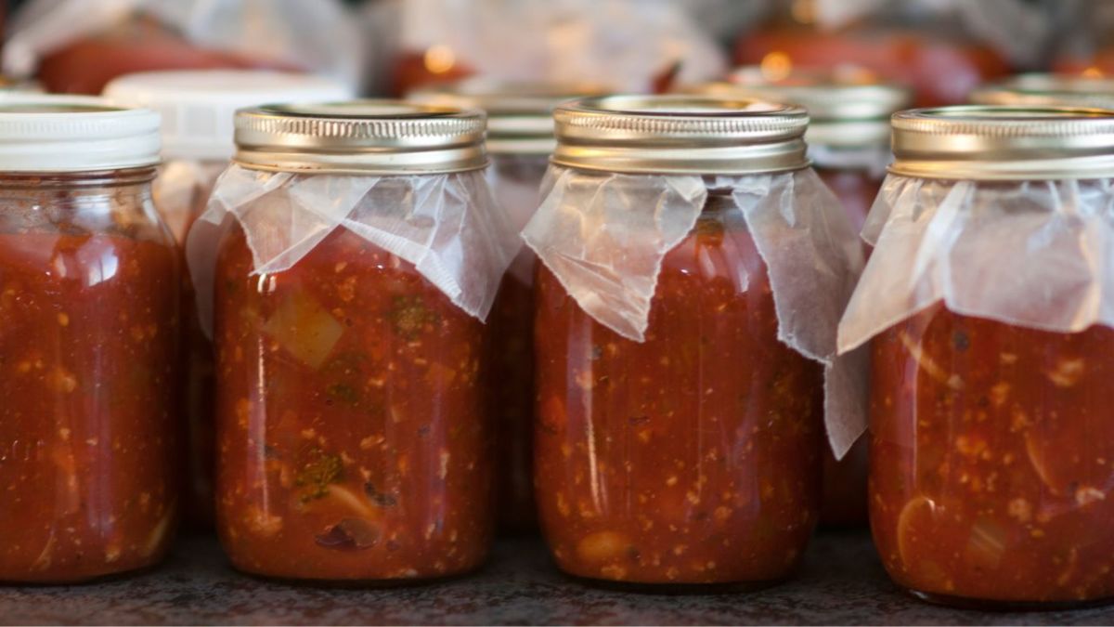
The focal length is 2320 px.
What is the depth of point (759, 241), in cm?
62.3
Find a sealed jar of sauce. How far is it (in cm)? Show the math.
Location: (684, 340)
Edges: (678, 584), (691, 96)
Size in the image = sqrt((691 - 678)**2 + (584 - 96)**2) = 488 px
True size ~ 13.2 cm
Distance from the camera = focal length * true size / size in the image = 2320 * 13.2 / 488 = 62.8 cm
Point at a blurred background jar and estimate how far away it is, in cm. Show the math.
Location: (188, 198)
Edges: (188, 522), (212, 71)
Size in the image = sqrt((212 - 188)**2 + (522 - 71)**2) = 452 px
True size ~ 13.8 cm
Distance from the camera = focal length * true size / size in the image = 2320 * 13.8 / 452 = 70.8 cm
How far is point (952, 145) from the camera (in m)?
0.603
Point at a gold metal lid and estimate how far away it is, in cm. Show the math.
Location: (680, 135)
Edges: (556, 131), (803, 139)
Size in the image = sqrt((803 - 556)**2 + (139 - 131)**2) = 247 px
True size ~ 6.7 cm
Distance from the camera = focal length * true size / size in the image = 2320 * 6.7 / 247 = 62.9 cm
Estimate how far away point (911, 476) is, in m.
0.617
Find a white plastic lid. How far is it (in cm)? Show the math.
Location: (213, 103)
Edges: (108, 98), (351, 92)
Size in the image = sqrt((351 - 108)**2 + (98 - 92)**2) = 243 px
True size ~ 7.5 cm
Distance from the camera = focal length * true size / size in the image = 2320 * 7.5 / 243 = 71.6 cm
